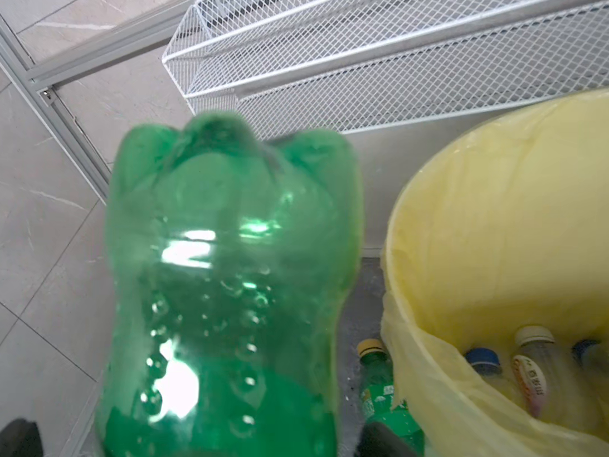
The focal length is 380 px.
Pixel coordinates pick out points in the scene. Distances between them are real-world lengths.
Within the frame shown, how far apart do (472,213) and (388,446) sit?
315 millimetres

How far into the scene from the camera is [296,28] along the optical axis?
0.385 metres

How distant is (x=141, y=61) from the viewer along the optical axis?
49.7cm

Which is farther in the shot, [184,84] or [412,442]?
[412,442]

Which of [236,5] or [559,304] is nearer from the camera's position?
[236,5]

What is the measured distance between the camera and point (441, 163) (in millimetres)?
324

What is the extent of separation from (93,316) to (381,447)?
719 millimetres

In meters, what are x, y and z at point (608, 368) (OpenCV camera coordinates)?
(0.271, 0.123, 0.449)

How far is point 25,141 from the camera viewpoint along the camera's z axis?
20.89 inches

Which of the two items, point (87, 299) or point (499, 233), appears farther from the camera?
point (87, 299)

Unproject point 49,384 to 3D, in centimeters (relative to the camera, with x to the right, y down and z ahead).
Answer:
(-43.9, 25.8, 56.4)

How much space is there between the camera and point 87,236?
2.127 ft

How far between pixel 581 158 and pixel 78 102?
25.30 inches

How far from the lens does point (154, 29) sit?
1.429 ft

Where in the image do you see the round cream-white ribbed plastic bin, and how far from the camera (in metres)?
[497, 213], 0.384 metres

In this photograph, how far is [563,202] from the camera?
381mm

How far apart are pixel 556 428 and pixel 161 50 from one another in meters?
0.513

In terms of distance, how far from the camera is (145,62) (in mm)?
498
